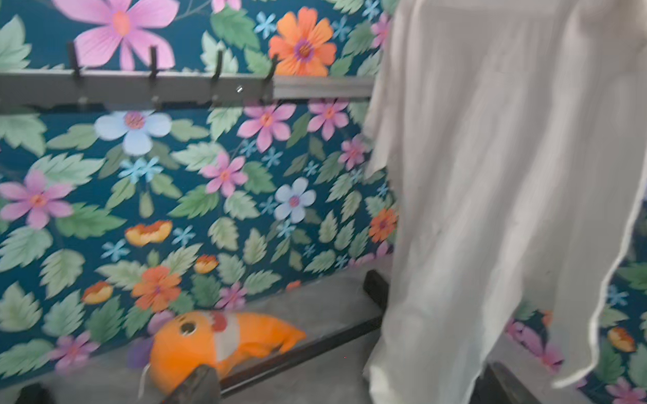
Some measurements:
Relative to the camera, point [48, 4] sits at a depth of 39.3 cm.
Going straight from point [289, 1] to point [396, 317] covers 45.1 cm.
When point [414, 161] and point [105, 263] are compared by distance to the camera, the closer is point [414, 161].
The distance from the camera to point [289, 1] is 51.0 cm.
